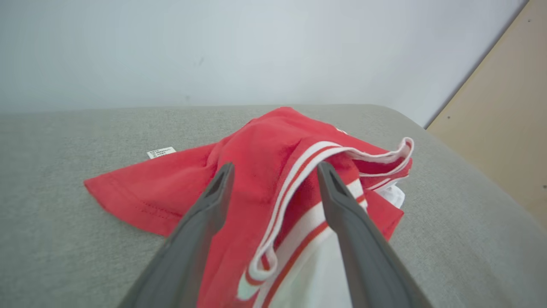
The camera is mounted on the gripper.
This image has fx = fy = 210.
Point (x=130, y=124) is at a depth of 25.2 cm.
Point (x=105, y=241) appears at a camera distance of 14.4 cm.
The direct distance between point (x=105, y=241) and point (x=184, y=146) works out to 12.1 cm.
